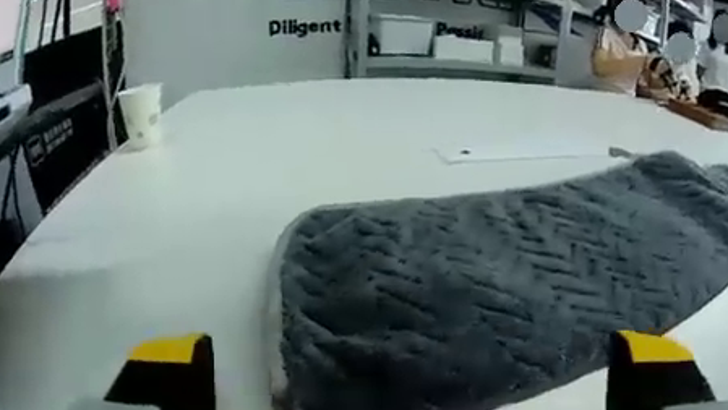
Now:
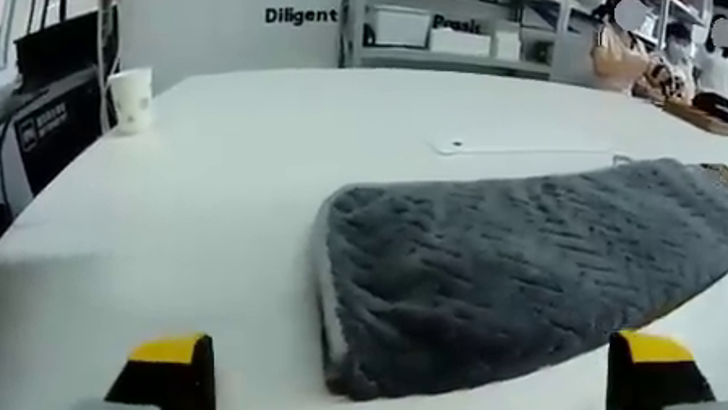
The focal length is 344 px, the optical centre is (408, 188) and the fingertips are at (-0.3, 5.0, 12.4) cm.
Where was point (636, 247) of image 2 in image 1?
[624, 264]
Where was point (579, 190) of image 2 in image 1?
[564, 202]
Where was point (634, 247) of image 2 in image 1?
[622, 264]
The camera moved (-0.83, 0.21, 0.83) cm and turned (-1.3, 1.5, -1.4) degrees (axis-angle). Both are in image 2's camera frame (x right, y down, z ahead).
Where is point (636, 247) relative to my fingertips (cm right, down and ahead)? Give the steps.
Same point in image 1: (624, 264)
Lens distortion: too large to triangulate
Estimated depth: about 20.7 cm
Right of the camera: about 16.5 cm
Down from the camera: about 4.2 cm
From the fingertips = (right, down, depth) - fingertips = (16.5, 4.2, 20.7) - (-0.3, 5.0, 12.4) = (16.8, -0.8, 8.3) cm
Between the fingers? no
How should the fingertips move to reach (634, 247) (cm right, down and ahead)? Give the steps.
Same point in image 1: (622, 264)
Lens distortion: too large to triangulate
Estimated depth: about 20.7 cm
Right of the camera: about 16.4 cm
Down from the camera: about 4.2 cm
From the fingertips = (right, down, depth) - fingertips = (16.4, 4.2, 20.7) - (-0.3, 5.0, 12.4) = (16.7, -0.8, 8.3) cm
Between the fingers? no
